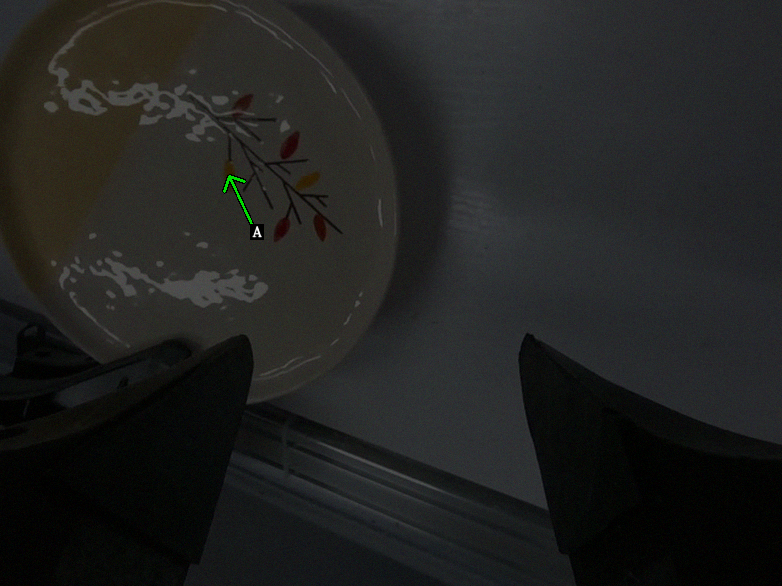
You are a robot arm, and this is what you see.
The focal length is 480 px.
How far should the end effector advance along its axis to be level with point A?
12 cm
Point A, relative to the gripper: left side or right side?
Left
